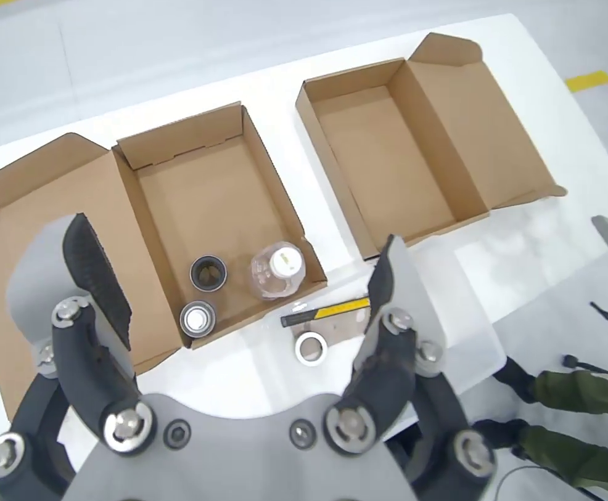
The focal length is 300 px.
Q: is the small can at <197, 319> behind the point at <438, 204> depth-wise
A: No.
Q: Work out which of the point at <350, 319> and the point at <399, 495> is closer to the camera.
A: The point at <399, 495>.
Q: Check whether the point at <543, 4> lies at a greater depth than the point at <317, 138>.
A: Yes.
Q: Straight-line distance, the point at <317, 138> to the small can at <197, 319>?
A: Looks like 0.354 meters.
